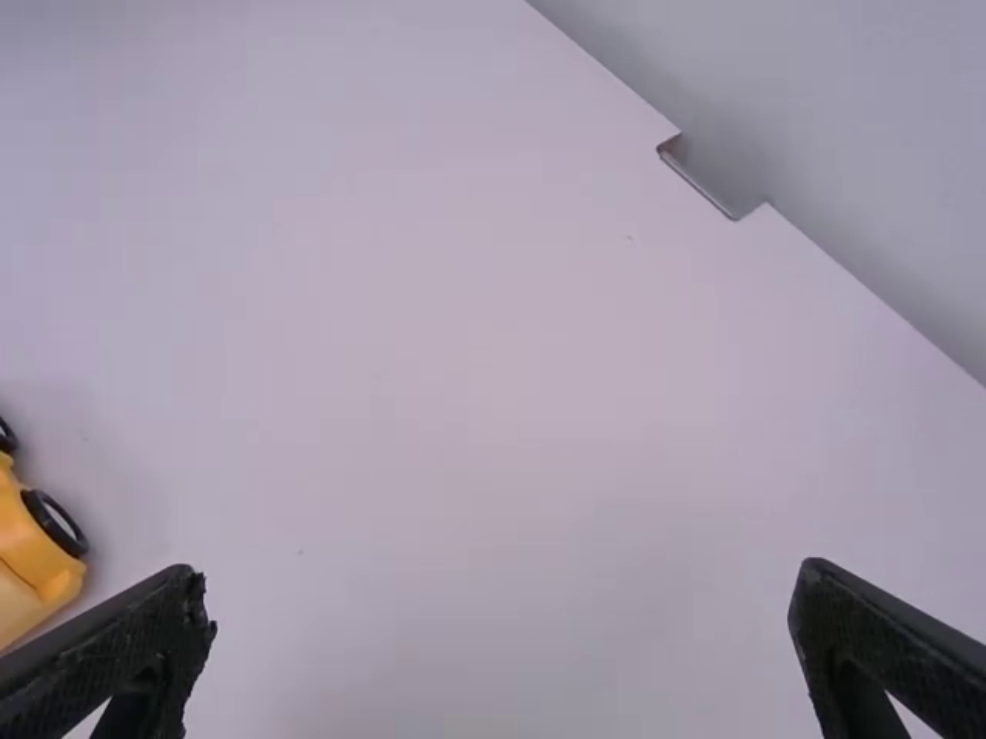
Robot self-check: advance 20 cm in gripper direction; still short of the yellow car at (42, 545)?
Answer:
Nope.
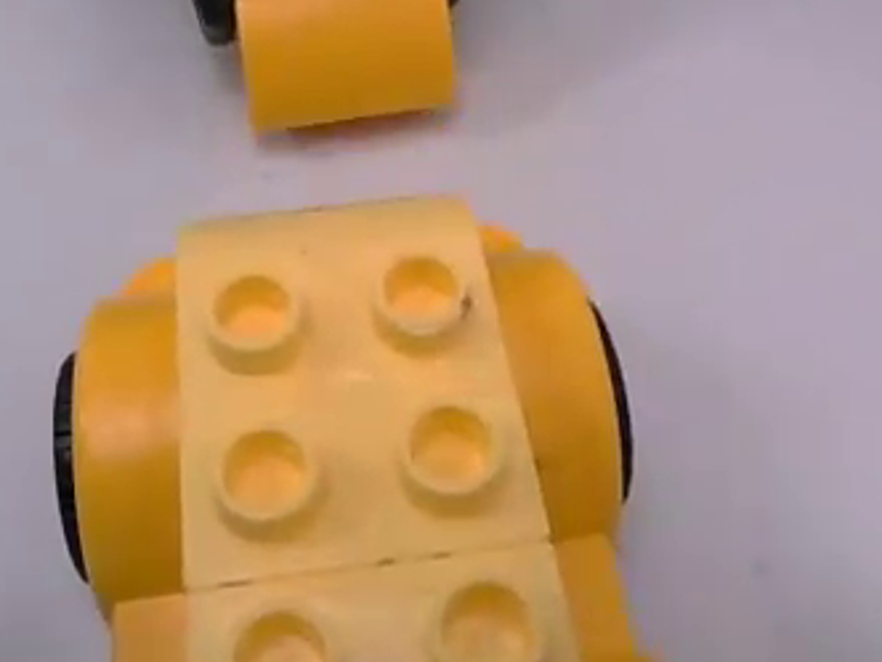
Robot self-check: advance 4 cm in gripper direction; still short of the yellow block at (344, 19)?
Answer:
Yep.
